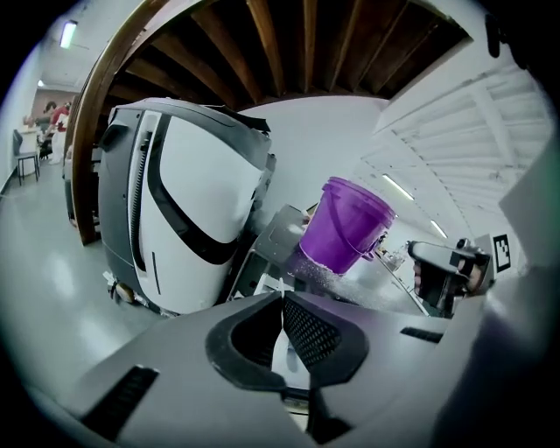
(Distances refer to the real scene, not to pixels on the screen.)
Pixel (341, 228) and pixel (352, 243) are 3.6 centimeters apart.
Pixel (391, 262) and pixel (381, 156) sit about 314.7 centimeters from each other.
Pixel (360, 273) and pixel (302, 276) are 22.4 centimeters apart.
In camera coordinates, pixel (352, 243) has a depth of 22.3 centimeters.
